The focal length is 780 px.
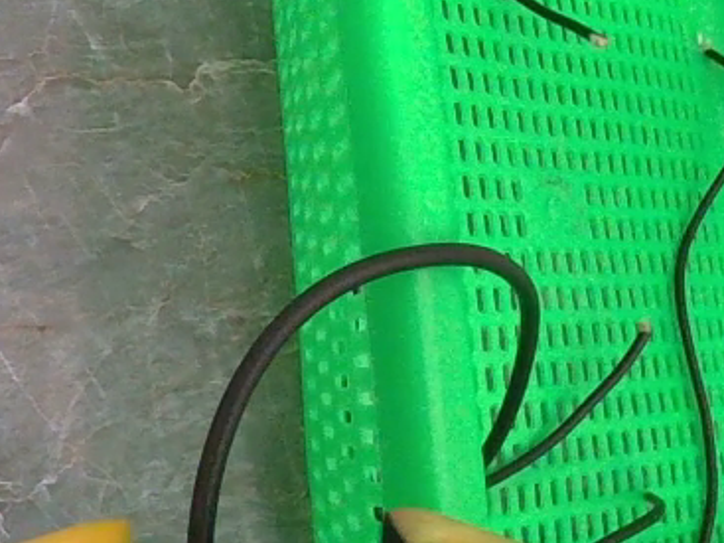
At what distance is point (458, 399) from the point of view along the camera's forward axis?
11.1cm

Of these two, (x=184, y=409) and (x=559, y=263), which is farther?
(x=559, y=263)

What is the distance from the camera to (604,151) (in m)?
0.282

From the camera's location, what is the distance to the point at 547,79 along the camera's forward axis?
27.3cm

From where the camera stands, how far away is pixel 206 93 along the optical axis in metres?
0.209

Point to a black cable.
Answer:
(415, 253)

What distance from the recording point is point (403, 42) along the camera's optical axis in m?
0.118

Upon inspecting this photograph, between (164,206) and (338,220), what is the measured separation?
0.060 metres

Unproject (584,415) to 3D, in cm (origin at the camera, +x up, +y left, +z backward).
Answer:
(-4.3, -6.6, -24.4)

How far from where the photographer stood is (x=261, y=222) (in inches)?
8.33

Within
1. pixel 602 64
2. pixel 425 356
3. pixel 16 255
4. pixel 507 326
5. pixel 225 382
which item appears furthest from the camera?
pixel 602 64

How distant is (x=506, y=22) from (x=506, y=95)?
28mm

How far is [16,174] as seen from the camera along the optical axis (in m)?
0.177

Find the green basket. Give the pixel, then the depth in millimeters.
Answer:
[287,26], 196 millimeters

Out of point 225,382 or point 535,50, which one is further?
point 535,50

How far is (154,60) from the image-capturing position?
0.202 metres

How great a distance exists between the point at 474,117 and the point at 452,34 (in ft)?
0.089

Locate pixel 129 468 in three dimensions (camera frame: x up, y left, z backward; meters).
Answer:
(-0.047, 0.056, -0.181)
